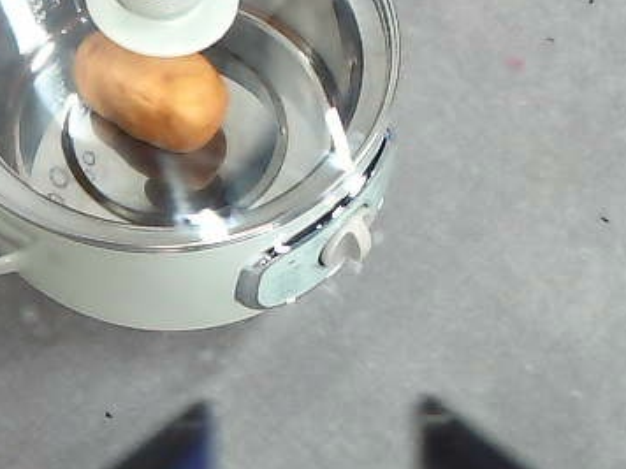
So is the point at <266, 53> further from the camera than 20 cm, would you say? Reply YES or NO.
YES.
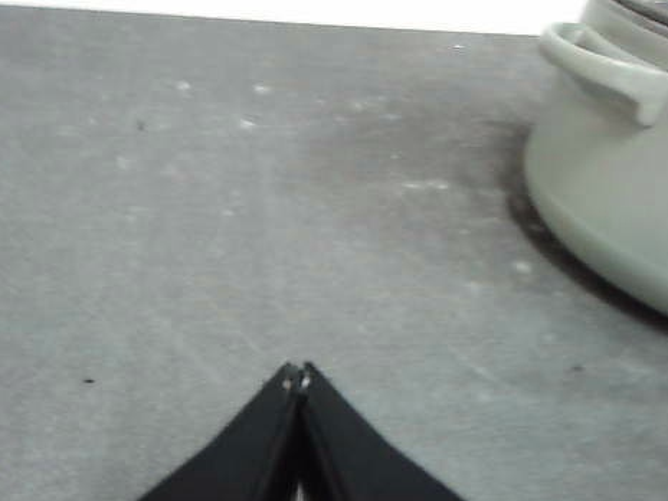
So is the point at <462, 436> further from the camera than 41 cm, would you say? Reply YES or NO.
NO.
